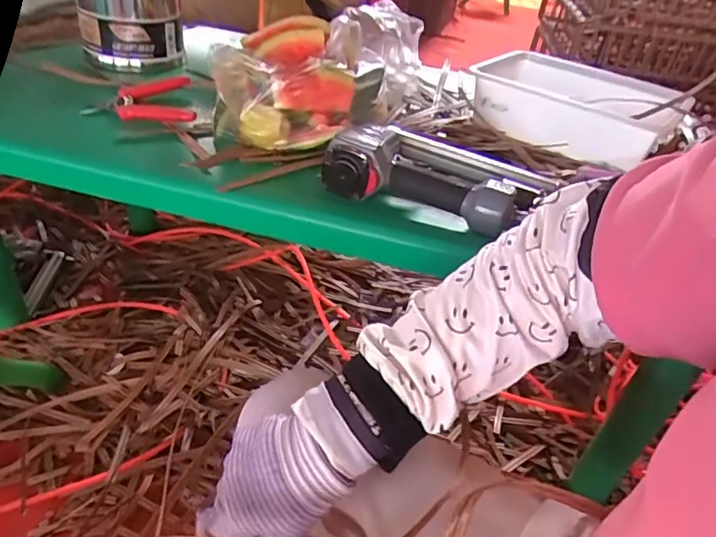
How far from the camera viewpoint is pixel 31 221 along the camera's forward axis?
1322mm

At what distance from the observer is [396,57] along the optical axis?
31.95 inches

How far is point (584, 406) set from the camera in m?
1.077

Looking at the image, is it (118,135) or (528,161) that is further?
(528,161)

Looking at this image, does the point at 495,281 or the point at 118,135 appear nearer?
the point at 495,281

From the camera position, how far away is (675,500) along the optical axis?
0.639 feet

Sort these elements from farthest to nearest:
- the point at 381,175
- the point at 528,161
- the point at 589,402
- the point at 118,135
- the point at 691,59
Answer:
the point at 691,59 > the point at 589,402 > the point at 528,161 > the point at 118,135 > the point at 381,175

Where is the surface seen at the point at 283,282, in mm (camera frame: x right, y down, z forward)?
(-169, 31, 1193)

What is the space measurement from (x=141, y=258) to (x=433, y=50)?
6.724 ft

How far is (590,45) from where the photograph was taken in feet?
5.964

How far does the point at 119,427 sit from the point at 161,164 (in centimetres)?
48.1

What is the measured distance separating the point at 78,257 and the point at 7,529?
63.6 centimetres

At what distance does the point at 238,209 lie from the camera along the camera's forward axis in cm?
56.1

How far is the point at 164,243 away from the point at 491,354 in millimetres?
1070

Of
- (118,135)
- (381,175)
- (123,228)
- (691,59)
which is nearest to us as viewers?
(381,175)

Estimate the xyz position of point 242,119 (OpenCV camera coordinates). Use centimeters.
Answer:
(-13.1, -16.9, 59.4)

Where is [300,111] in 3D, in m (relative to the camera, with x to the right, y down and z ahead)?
(-0.066, -0.181, 0.606)

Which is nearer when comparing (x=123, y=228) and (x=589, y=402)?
(x=589, y=402)

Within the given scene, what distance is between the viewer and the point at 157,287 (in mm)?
1141

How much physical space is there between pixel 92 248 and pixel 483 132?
0.949 meters

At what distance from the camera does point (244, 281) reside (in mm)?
1199

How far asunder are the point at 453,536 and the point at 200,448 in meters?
0.655

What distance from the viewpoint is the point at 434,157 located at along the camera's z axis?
0.627m
